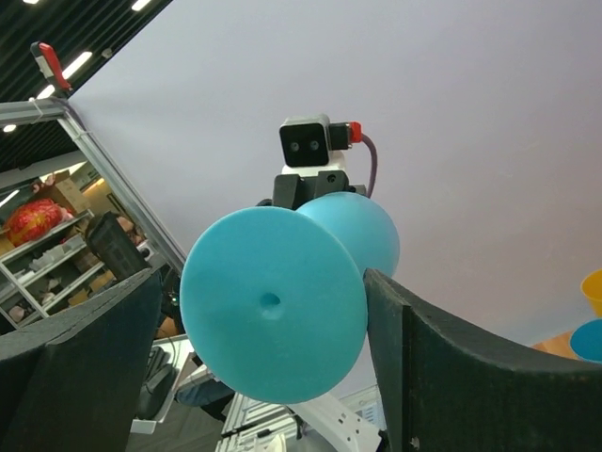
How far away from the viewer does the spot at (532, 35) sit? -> 0.684 m
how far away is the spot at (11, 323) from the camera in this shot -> 3.670 m
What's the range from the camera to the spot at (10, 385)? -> 0.063 m
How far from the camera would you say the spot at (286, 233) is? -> 0.144 m
